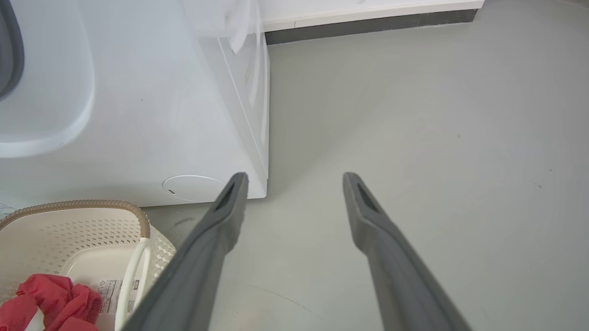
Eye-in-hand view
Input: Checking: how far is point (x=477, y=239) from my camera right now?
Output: about 42.6 cm
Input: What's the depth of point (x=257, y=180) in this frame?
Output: about 42.4 cm
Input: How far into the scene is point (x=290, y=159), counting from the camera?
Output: about 56.2 cm
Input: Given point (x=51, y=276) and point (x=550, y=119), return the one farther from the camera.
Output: point (x=550, y=119)
